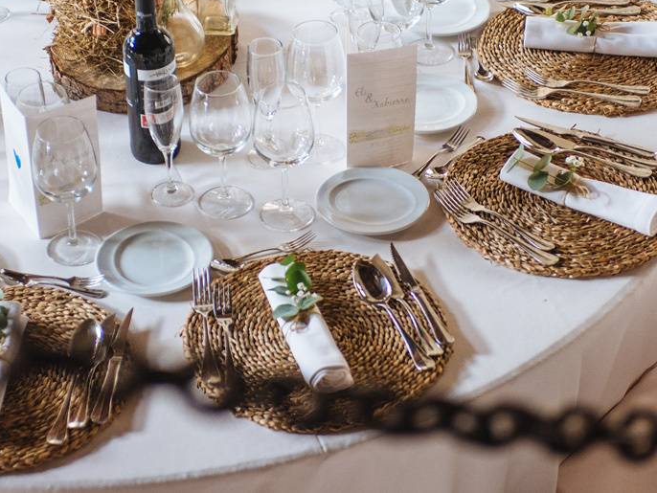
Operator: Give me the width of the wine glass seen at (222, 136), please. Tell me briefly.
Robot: Approximately 0.08m.
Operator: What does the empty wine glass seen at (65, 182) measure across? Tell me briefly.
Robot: Somewhere near 0.08m.
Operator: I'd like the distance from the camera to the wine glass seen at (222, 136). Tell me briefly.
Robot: Depth: 2.13m.
